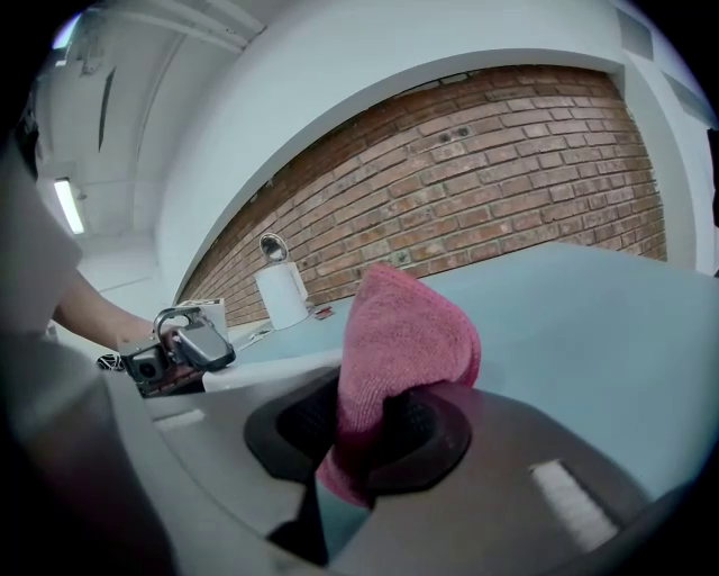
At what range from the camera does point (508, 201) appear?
403mm

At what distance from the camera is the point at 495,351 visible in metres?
0.139

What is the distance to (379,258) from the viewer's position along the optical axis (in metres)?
0.615

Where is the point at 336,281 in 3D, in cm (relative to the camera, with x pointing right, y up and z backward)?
(-10.7, 0.8, -71.1)

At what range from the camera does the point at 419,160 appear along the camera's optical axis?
1.570 feet

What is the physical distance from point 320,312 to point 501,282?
20.93 inches

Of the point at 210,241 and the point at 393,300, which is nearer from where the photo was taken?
the point at 393,300

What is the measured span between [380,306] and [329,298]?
666mm

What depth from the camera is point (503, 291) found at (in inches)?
9.61

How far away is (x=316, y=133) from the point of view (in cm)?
51.0

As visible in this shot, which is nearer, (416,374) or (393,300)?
(416,374)

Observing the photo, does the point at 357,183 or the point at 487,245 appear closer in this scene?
the point at 487,245

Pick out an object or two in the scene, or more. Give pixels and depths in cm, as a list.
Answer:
- cloth (401,332): 8.5 cm

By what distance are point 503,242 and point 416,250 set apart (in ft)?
0.950

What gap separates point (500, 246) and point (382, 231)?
39.8 cm

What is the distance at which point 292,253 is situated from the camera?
77.0 cm

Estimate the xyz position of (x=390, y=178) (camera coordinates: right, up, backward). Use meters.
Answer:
(0.099, 0.365, -0.531)

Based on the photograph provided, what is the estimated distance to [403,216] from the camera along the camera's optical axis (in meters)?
0.547
